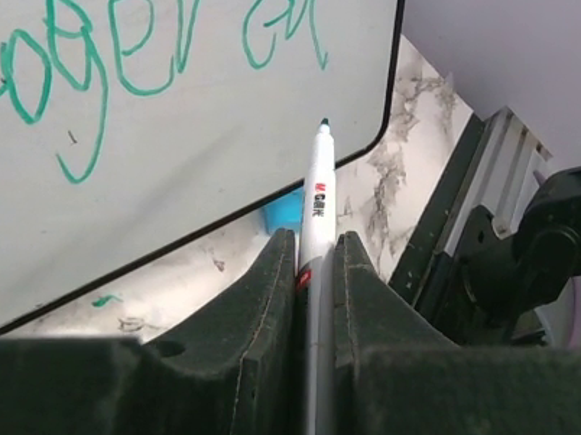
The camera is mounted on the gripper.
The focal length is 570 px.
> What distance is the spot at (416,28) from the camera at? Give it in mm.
697 mm
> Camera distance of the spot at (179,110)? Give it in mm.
261 mm
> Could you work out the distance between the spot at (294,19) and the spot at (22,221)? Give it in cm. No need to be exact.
15 cm
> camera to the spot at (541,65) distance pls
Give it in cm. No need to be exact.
65 cm
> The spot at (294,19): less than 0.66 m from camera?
yes
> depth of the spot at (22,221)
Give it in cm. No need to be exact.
24 cm
